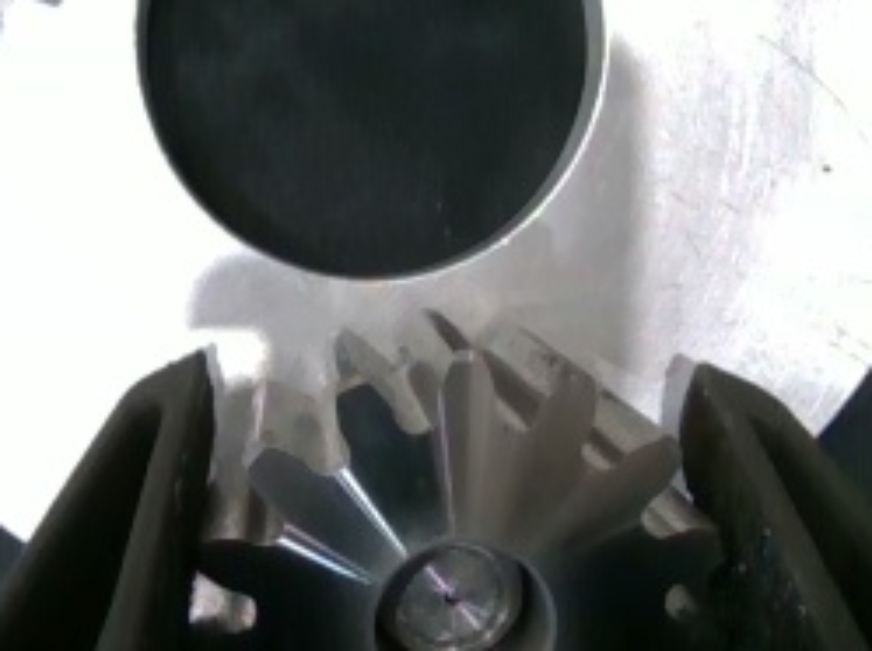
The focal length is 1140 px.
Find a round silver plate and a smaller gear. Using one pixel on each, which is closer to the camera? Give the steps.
Round silver plate: pixel (19, 267), depth: about 12.7 cm
Smaller gear: pixel (464, 544), depth: about 10.4 cm
Depths: 10.4 < 12.7
Closer to the camera: smaller gear
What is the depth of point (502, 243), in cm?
13.0
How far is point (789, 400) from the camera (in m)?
0.136
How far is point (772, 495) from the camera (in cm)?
10.1
